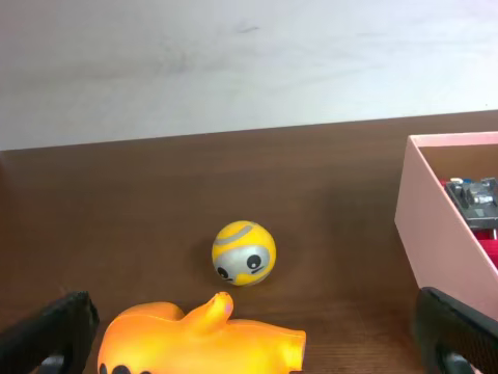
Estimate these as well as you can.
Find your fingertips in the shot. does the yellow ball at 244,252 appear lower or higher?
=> In the shot, the yellow ball at 244,252 appears higher than the fingertips.
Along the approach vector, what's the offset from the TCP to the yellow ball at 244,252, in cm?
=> Along the tool axis, the yellow ball at 244,252 sits beyond the tool tip by 16.8 centimeters.
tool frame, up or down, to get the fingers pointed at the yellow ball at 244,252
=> In the end effector's frame, pointing straight at the yellow ball at 244,252 requires the gripper to move down.
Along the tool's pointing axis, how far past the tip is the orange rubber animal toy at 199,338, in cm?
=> Counting only the direction the gripper points, the orange rubber animal toy at 199,338 is ahead of the jaw tips by 7.1 centimeters.
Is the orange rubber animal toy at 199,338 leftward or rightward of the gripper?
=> The orange rubber animal toy at 199,338 lies to the gripper's left.
